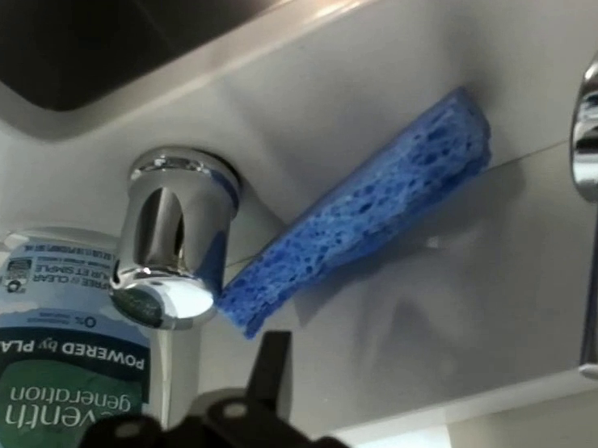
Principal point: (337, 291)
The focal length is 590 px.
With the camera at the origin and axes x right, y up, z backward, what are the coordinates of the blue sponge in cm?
(0.9, 2.6, -18.5)

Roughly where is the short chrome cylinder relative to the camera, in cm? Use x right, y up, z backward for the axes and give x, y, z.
(-5.9, 2.2, -22.2)

